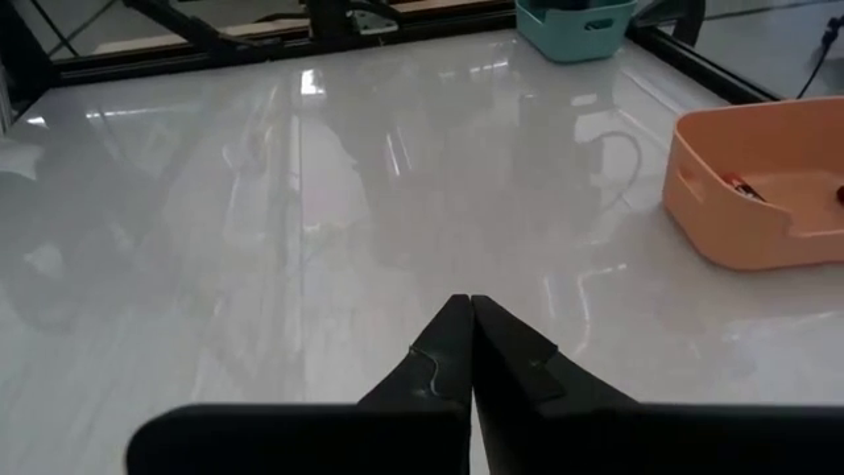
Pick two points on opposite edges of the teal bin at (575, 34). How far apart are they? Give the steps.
Actual size ≈ 12.3 cm
Edge pixels: (520, 31), (624, 31)
Size in the image = 624 - 520 = 104 px
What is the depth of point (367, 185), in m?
0.347
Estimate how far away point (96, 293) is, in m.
0.279
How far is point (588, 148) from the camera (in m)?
0.365
